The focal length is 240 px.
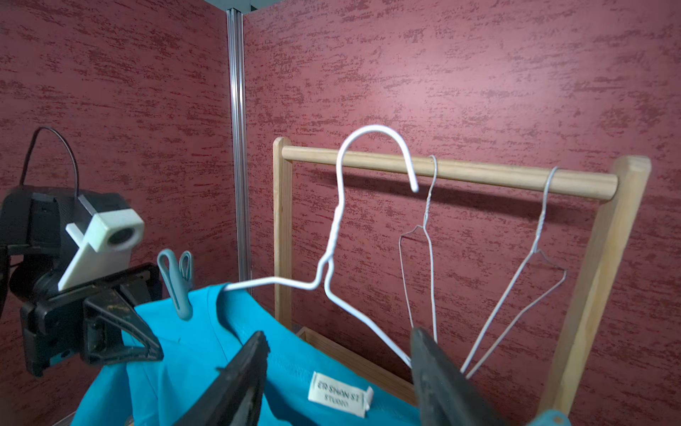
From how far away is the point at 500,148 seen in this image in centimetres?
46.2

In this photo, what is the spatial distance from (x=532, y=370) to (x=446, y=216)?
0.344 metres

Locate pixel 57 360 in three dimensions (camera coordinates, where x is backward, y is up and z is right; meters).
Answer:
(-0.213, -0.126, -0.249)

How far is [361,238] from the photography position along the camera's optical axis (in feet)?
2.155

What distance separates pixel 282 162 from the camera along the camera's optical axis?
514 mm

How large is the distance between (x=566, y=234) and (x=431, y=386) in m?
0.534

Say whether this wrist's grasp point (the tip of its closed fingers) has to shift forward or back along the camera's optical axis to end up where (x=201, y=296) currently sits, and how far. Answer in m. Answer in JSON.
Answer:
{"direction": "forward", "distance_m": 0.102}

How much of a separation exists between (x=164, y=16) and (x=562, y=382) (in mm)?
1030

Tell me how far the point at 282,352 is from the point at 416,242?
1.529 feet

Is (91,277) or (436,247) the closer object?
(91,277)

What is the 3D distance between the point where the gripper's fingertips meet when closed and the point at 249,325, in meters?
0.125

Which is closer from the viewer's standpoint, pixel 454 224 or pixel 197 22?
pixel 454 224

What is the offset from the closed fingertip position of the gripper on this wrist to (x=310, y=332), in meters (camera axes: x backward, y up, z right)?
(-0.636, -0.301, -0.078)

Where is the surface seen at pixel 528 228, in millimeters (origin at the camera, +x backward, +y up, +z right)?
(-462, -36, 372)

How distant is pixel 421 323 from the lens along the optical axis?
0.611 m

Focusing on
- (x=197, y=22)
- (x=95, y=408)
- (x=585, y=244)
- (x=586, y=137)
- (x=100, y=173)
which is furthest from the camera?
(x=197, y=22)

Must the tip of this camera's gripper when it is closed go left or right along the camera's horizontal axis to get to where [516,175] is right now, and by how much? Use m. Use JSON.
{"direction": "right", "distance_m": 0.234}

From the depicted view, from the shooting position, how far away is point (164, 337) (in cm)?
21.2

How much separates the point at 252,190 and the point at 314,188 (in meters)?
0.280

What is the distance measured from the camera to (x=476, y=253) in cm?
51.6

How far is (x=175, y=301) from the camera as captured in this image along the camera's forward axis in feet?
0.662

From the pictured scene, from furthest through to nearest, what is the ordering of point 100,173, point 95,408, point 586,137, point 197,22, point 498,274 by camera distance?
point 197,22, point 100,173, point 498,274, point 586,137, point 95,408

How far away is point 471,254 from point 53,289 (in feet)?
2.100

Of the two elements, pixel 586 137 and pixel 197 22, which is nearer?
pixel 586 137

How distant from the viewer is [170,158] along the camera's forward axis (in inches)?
26.39

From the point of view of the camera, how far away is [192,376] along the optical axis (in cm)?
20.6

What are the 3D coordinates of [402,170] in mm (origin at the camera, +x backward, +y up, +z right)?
(-387, 57, 108)
